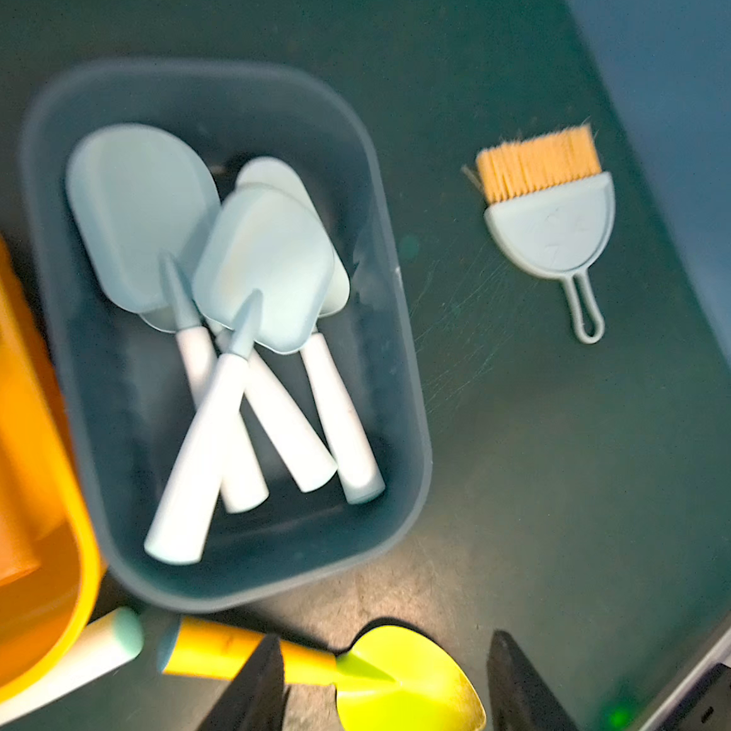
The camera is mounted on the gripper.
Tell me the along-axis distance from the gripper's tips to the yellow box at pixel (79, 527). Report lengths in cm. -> 7.0 centimetres.
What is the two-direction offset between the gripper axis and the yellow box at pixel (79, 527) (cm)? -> 12.7 centimetres to the left, 3.8 centimetres down.
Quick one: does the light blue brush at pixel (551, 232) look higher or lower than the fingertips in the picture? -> Higher.
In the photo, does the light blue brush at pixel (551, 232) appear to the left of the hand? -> No.
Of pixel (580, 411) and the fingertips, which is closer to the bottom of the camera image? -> The fingertips.
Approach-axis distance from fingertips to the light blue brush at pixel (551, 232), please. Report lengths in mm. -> 280 millimetres.
